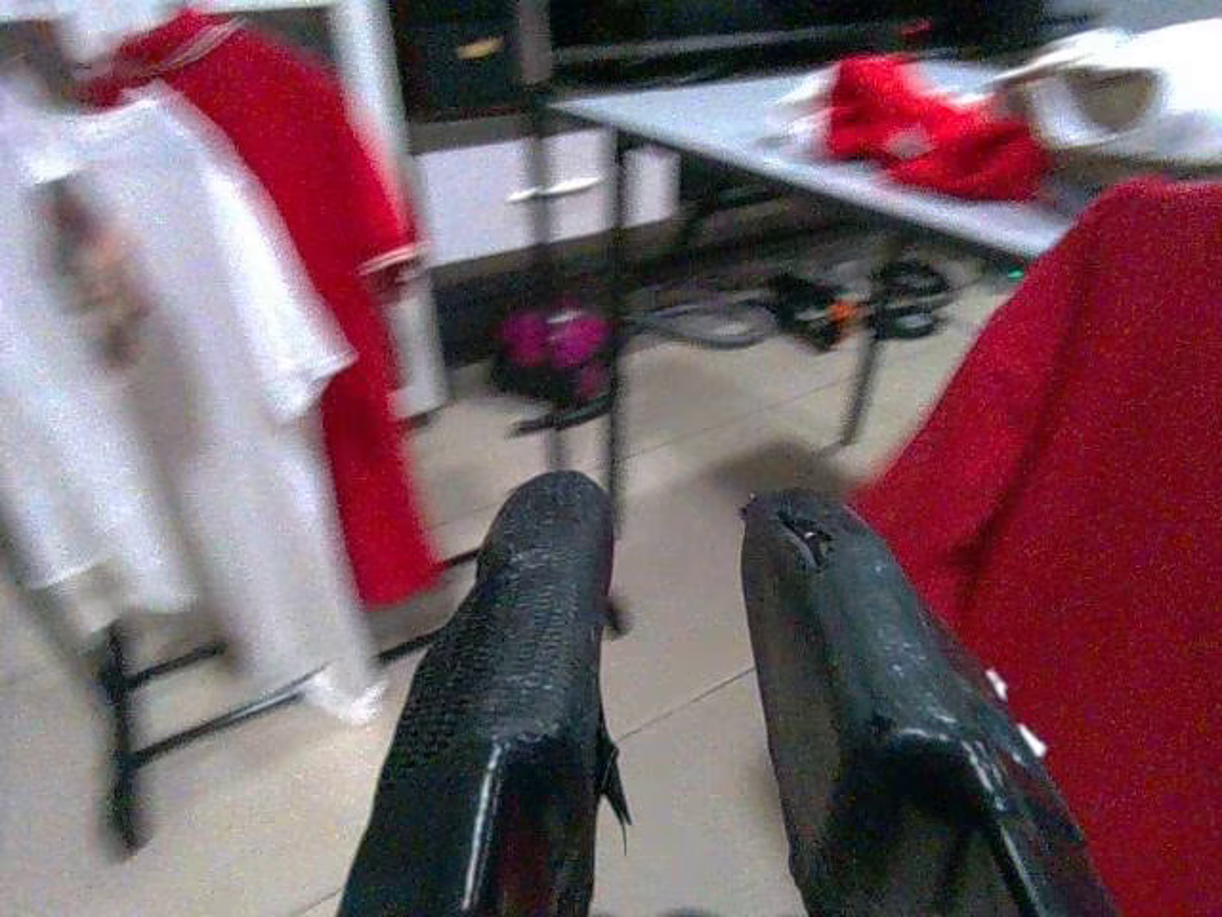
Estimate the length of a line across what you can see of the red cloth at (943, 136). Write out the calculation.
Actual size ~ 19.4 cm
Edges: (832, 94), (1044, 174)
Size in the image = sqrt((1044 - 832)**2 + (174 - 94)**2) = 227 px
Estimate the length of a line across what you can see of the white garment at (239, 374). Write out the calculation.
Actual size ~ 71.5 cm
Edges: (133, 101), (371, 714)
Size in the image = sqrt((371 - 133)**2 + (714 - 101)**2) = 658 px
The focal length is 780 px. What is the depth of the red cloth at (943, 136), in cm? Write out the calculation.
Distance = focal length * actual size / size in the image = 780 * 19.4 / 227 = 66.7 cm
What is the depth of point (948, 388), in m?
0.369
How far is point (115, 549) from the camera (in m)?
0.789
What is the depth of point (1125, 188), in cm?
29.5
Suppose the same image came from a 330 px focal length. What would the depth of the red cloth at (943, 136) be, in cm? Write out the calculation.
Distance = focal length * actual size / size in the image = 330 * 19.4 / 227 = 28.2 cm
